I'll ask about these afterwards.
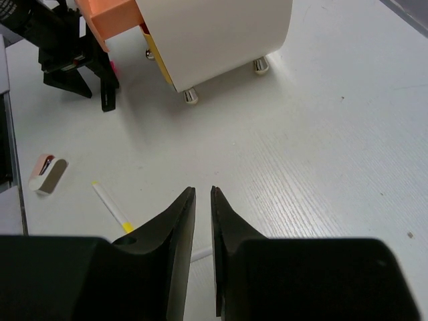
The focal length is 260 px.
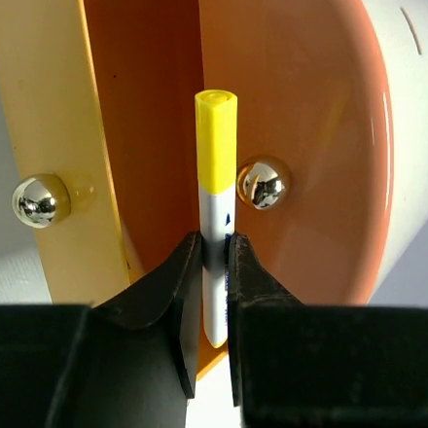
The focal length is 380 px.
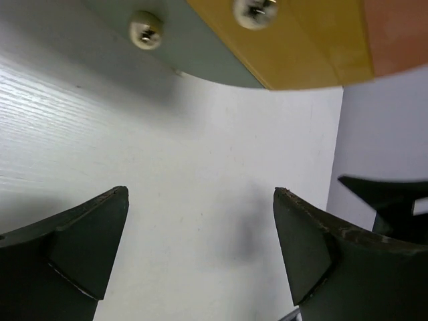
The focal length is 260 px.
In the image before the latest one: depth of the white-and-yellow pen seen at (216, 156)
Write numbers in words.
twelve centimetres
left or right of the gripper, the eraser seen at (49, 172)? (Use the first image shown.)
left
